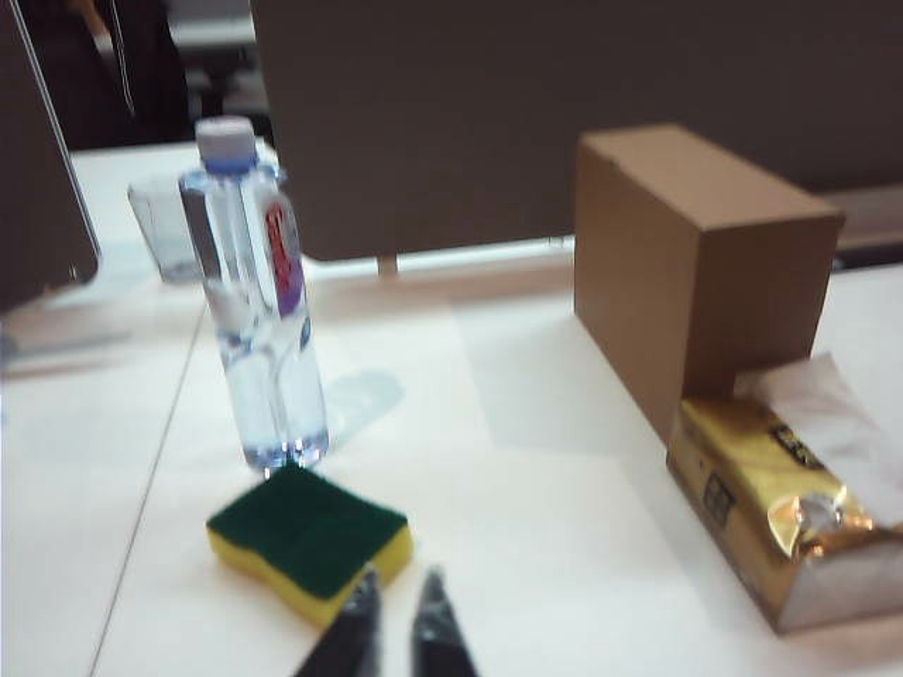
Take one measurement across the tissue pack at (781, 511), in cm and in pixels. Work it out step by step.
Real size ≈ 7.5 cm
Endpoints: (724, 551), (833, 476)
Size in the image = √((833 − 724)² + (551 − 476)²) = 132 px
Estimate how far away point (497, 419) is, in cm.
51.0
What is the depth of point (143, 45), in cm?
248.9
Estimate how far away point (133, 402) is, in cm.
54.7
